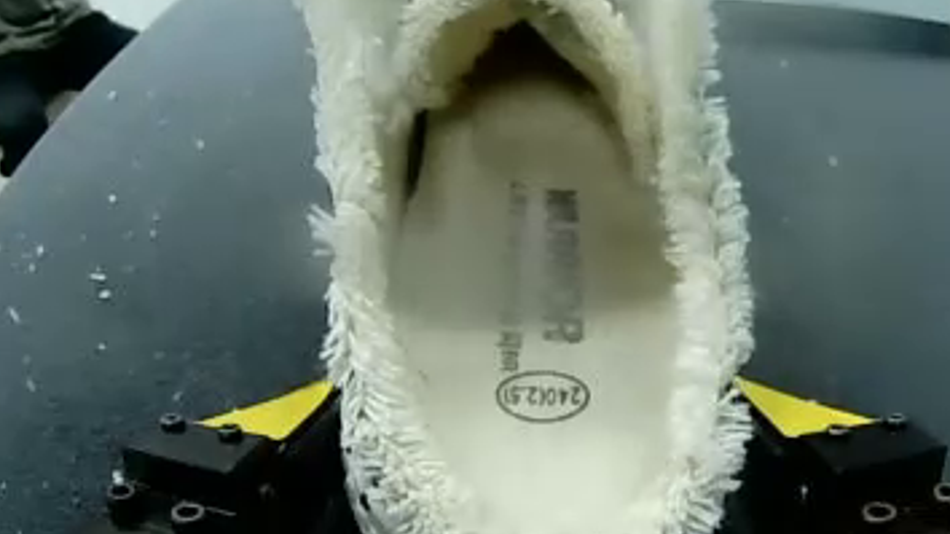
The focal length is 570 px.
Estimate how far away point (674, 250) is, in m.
0.096
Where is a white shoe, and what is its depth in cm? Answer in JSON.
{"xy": [532, 232], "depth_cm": 13.4}
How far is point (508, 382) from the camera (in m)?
0.106
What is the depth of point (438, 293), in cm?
12.1
